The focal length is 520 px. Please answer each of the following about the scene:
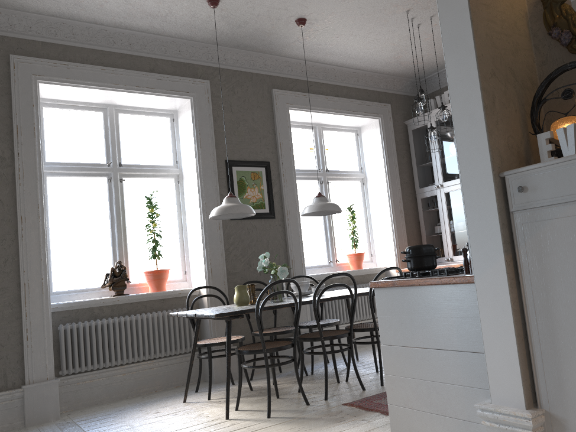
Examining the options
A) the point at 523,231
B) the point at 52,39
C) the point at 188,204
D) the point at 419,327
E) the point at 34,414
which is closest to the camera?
the point at 523,231

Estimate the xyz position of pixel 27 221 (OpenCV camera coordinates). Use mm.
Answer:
(-2091, 43, 4317)

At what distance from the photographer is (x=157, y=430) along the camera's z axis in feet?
11.7

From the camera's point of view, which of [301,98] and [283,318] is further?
[301,98]

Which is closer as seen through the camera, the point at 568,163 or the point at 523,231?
the point at 568,163

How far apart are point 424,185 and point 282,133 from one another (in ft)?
6.68

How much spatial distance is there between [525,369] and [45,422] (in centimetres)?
363

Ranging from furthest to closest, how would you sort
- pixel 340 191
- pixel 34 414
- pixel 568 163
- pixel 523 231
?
pixel 340 191
pixel 34 414
pixel 523 231
pixel 568 163

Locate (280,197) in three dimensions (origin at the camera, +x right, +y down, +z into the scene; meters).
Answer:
(-0.08, -0.20, 5.66)

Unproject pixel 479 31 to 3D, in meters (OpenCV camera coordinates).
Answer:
(0.86, -0.83, 2.32)

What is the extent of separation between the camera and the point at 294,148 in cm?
1071

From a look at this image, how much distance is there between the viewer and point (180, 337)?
502 cm

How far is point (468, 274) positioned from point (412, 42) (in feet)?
12.6

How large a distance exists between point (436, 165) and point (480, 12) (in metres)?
4.16

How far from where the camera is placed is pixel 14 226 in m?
4.29

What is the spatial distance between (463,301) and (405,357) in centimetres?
53

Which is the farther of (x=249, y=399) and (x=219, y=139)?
(x=219, y=139)

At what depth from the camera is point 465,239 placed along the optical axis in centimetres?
606

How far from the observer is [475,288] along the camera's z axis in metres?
2.32

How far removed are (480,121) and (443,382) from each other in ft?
4.20

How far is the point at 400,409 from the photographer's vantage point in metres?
2.82

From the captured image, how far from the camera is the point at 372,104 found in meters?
6.54

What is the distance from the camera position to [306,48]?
5.59 m
